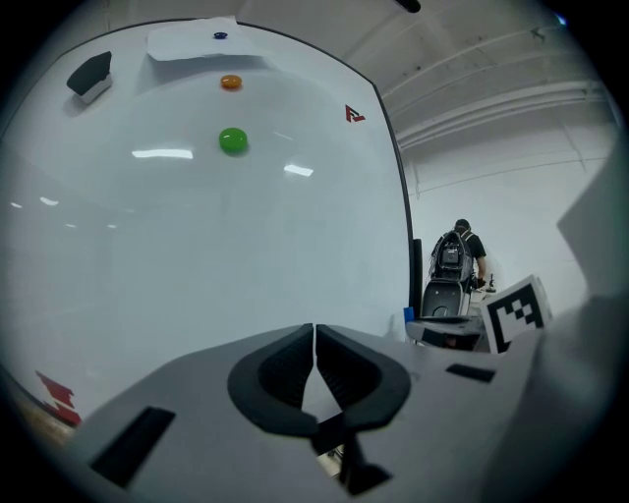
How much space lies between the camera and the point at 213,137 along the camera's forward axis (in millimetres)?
119

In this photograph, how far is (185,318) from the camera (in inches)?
4.01

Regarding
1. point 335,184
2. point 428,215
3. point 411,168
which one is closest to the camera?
point 335,184

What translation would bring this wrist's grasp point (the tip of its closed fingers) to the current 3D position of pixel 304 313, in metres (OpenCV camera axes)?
(-0.020, 0.017, 0.051)

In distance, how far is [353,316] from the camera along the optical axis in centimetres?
19.6

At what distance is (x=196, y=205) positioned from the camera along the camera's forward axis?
0.371 ft

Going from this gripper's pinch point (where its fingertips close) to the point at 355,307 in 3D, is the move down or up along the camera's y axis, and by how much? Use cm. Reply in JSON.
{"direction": "down", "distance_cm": 2.5}

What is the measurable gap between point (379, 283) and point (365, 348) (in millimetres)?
180

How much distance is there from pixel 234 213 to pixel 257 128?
11.5 cm

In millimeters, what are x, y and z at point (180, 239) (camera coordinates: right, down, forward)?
(-120, -11, 105)

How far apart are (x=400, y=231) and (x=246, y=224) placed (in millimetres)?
276

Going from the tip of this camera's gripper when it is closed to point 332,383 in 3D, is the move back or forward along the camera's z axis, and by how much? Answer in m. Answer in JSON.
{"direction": "back", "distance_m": 0.028}

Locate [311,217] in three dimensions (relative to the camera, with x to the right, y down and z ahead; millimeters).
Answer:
(-5, -41, 173)

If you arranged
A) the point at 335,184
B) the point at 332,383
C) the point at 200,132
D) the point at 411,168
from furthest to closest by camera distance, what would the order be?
the point at 411,168 → the point at 335,184 → the point at 200,132 → the point at 332,383

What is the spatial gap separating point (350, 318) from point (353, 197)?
0.175m

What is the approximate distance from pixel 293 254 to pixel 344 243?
74mm

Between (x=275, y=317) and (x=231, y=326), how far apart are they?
45mm

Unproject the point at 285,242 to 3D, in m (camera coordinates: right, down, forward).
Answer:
(-0.031, -0.010, 0.155)

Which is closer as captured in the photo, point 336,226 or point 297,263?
point 297,263

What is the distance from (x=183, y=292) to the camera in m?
0.104

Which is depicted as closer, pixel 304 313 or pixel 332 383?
pixel 332 383

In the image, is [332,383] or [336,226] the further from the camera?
[336,226]

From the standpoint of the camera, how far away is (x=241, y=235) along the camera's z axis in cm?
13.3

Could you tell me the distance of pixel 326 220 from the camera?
0.184m

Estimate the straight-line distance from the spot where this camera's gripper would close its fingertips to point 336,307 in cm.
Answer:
7.8

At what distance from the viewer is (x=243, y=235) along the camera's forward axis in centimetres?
13.4

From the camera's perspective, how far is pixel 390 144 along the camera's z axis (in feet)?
0.992
